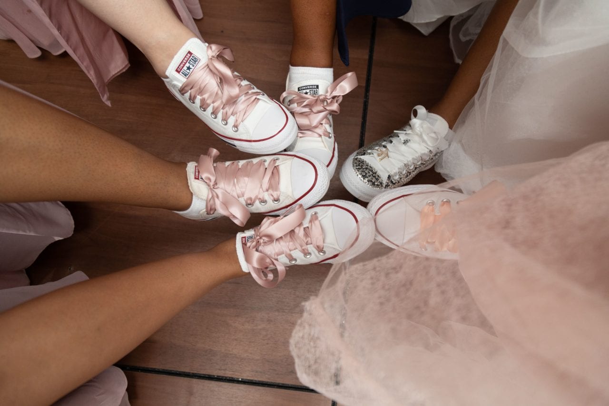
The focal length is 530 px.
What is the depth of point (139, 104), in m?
0.942
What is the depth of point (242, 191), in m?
0.758
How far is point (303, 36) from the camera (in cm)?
81.0
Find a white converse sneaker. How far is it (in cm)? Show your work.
Position in the image: (253, 186)
Edges: (191, 191), (329, 178)
Apparent span = √((329 - 191)² + (191 - 178)²) = 139 px
Physical span ≈ 20.0 cm
Depth = focal length · physical span / apparent span = 530 · 20.0 / 139 = 76.3 cm
